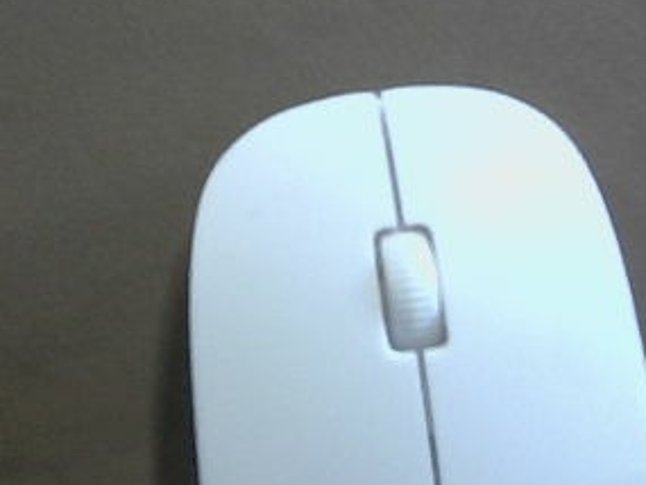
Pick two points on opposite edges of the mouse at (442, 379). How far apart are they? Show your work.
True span ≈ 5.5 cm
Opposite edges: (194, 401), (645, 362)
Apparent span = √((645 - 194)² + (401 - 362)²) = 453 px
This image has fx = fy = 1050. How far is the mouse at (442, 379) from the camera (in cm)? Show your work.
Distance from the camera = focal length · true span / apparent span = 1050 · 5.5 / 453 = 12.7 cm
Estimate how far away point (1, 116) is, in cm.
15.1
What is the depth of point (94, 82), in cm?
15.2
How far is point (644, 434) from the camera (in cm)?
12.6
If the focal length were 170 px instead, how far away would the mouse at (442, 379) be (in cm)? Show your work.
Distance from the camera = focal length · true span / apparent span = 170 · 5.5 / 453 = 2.1 cm
